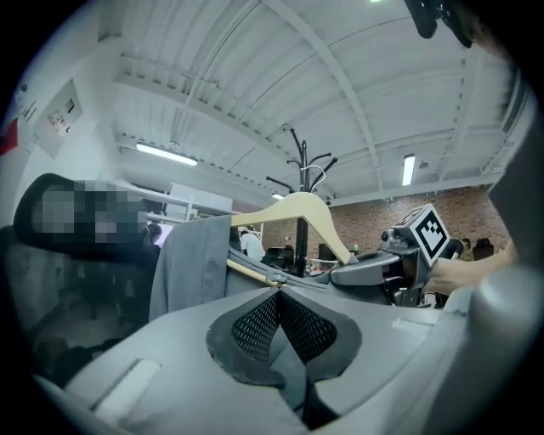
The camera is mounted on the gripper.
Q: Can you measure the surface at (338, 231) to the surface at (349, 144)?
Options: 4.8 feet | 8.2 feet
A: 8.2 feet
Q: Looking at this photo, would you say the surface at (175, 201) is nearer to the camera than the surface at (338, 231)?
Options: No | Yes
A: Yes
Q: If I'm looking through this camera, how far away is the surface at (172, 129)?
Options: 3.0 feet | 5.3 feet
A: 5.3 feet
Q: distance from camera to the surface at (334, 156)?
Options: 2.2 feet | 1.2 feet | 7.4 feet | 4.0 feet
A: 7.4 feet
